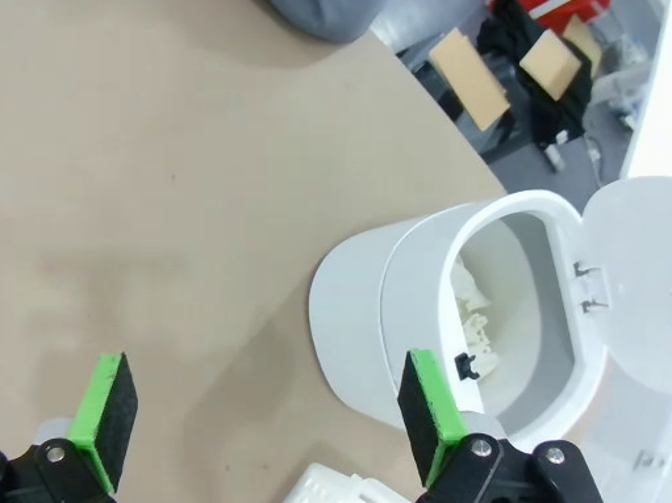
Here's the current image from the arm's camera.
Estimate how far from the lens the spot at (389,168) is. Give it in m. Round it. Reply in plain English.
The distance between the lens and the spot at (389,168) is 0.35 m.
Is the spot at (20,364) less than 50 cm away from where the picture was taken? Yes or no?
yes
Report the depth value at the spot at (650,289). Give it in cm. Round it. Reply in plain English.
The camera sees the spot at (650,289) at a depth of 20 cm.
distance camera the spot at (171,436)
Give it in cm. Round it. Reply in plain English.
The spot at (171,436) has a depth from the camera of 26 cm.
